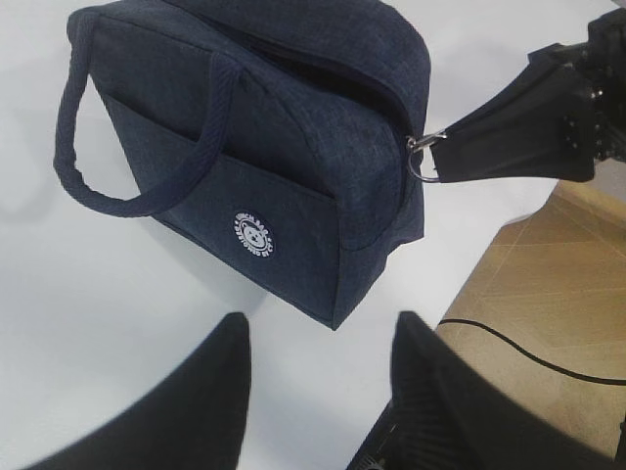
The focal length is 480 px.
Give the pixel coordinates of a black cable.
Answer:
(526, 353)

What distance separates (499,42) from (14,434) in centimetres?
63.6

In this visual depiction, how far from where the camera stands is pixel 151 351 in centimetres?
38.7

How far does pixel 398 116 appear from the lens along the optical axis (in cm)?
23.4

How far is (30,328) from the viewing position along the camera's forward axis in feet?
1.24

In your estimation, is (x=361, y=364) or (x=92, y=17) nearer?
(x=92, y=17)

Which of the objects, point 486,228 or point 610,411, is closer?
point 486,228

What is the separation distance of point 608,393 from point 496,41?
0.97m

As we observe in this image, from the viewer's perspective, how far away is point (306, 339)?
413 millimetres

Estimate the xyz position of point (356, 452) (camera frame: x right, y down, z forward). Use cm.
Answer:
(3.4, 18.5, 38.4)

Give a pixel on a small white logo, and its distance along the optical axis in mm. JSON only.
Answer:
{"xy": [254, 235], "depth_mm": 285}

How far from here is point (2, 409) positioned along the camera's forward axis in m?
0.35

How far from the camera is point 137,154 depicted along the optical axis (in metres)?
0.31

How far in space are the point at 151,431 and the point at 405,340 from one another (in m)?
0.06

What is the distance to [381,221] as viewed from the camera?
252 millimetres

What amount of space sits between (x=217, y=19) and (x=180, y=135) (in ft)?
0.21

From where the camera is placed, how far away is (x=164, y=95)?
0.26 meters

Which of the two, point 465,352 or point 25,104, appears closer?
point 25,104

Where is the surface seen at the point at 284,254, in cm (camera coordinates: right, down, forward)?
(-1.7, 2.0, 28.1)
